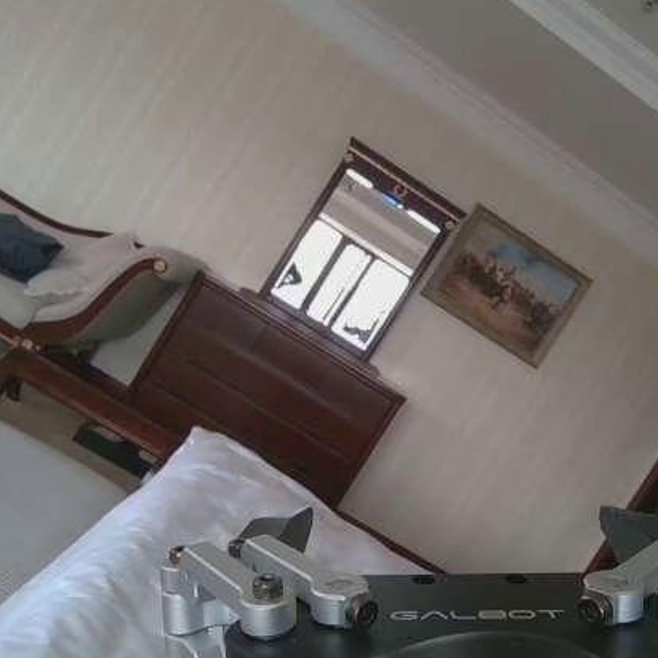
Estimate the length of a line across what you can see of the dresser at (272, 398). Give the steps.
True span ≈ 113.0 cm
Edges: (163, 333), (368, 455)
Apparent span = √((368 - 163)² + (455 - 333)²) = 239 px
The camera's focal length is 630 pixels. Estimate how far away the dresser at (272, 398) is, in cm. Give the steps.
Depth = focal length × true span / apparent span = 630 × 113.0 / 239 = 297.9 cm
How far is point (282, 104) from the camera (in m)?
3.354
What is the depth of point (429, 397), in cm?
361.1
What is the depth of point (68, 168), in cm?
324.6
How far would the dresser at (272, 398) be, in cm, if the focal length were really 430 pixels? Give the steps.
Depth = focal length × true span / apparent span = 430 × 113.0 / 239 = 203.3 cm
